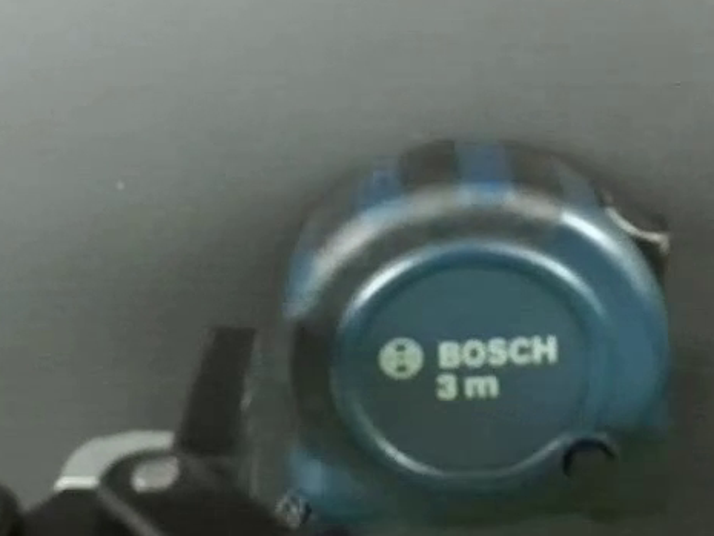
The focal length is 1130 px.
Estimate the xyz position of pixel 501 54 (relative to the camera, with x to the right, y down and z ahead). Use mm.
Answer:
(24, -36, 188)

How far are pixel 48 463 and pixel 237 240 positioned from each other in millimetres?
57

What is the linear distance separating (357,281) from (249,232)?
40 mm

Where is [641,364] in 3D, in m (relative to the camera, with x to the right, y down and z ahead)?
(0.042, 0.014, 0.167)

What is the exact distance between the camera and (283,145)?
0.193 metres

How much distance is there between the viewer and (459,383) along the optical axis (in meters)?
0.167

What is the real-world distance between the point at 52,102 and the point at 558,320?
93 mm

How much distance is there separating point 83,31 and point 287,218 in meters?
0.047

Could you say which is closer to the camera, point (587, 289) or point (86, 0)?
point (587, 289)

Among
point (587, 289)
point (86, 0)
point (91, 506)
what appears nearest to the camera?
point (91, 506)

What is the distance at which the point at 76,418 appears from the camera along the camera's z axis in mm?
210

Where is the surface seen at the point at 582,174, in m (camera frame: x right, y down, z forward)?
(0.039, -0.016, 0.194)

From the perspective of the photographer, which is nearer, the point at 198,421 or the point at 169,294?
the point at 198,421

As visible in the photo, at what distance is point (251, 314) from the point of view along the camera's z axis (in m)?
0.203

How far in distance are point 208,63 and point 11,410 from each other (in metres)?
0.075

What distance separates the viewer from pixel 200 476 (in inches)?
4.57

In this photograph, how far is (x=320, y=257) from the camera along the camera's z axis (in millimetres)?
167

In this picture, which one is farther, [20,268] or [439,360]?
[20,268]

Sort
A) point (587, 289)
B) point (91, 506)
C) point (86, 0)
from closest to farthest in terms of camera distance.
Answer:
1. point (91, 506)
2. point (587, 289)
3. point (86, 0)

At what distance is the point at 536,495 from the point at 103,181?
0.090 metres

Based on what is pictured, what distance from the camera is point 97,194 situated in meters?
0.197

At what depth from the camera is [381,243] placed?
0.163 meters

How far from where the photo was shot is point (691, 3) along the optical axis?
0.185 m
